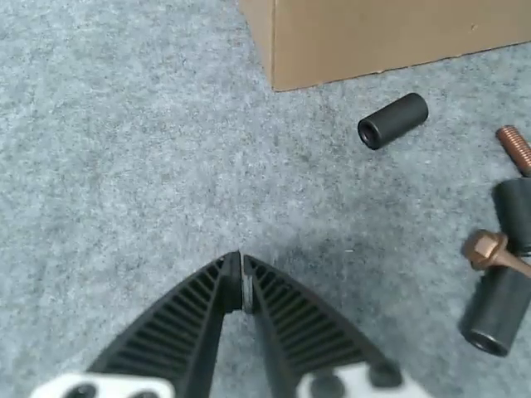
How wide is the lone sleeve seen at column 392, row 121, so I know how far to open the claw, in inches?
0.7 inches.
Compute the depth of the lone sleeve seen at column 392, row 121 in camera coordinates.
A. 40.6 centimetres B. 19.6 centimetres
B
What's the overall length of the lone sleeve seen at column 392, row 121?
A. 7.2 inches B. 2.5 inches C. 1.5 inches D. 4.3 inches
C
